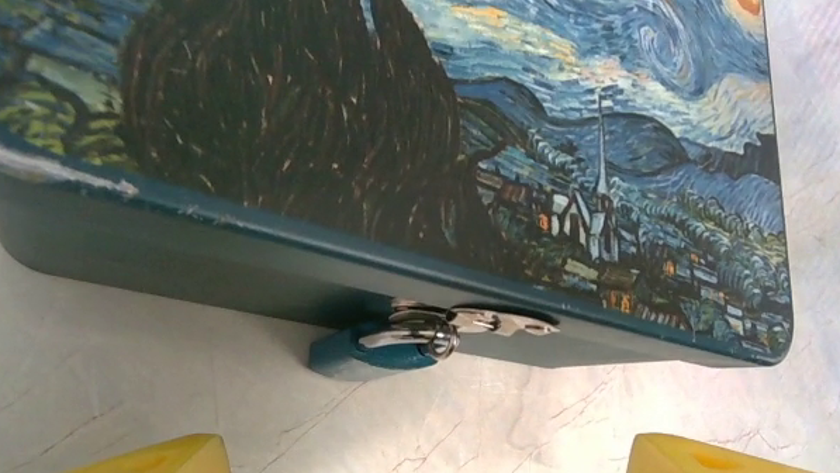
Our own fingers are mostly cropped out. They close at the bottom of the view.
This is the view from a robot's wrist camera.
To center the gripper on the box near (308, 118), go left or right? left
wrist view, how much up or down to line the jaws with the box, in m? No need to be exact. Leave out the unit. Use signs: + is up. 0.06
